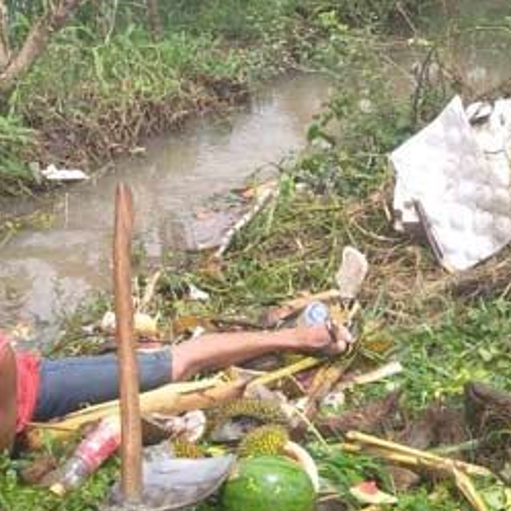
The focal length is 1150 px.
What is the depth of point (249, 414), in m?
3.072
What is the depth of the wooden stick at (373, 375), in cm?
340.6
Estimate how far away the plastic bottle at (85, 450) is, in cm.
291.2
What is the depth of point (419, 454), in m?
2.848
